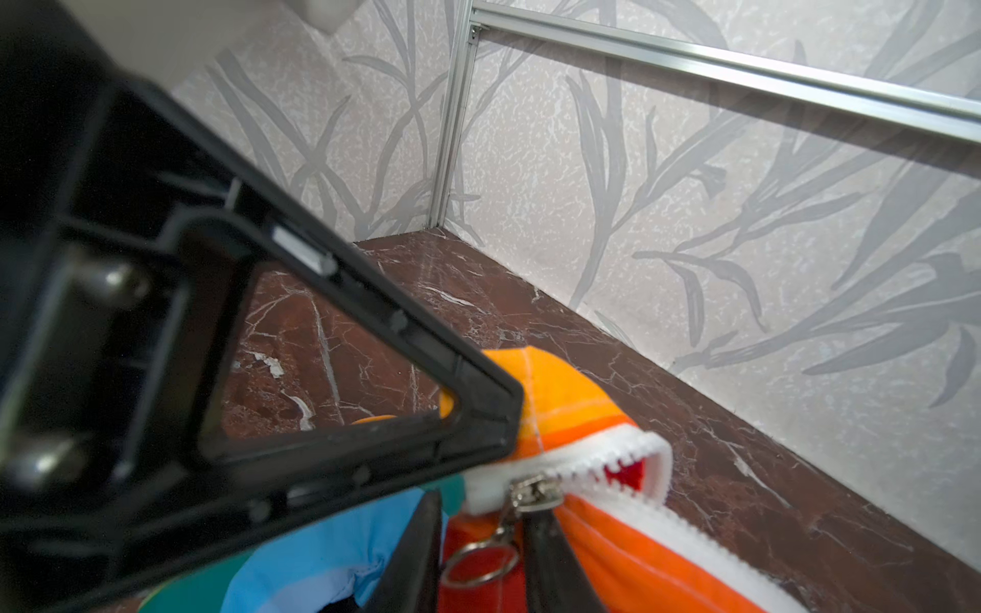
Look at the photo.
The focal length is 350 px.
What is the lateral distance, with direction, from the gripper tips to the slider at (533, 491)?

Right: 13 mm.

